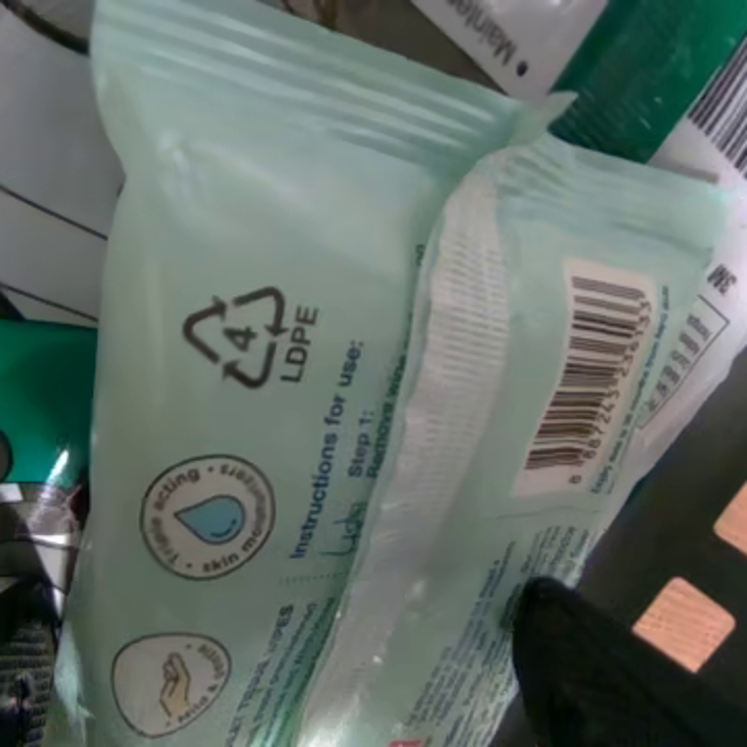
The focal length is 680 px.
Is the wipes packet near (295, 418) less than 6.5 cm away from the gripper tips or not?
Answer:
yes
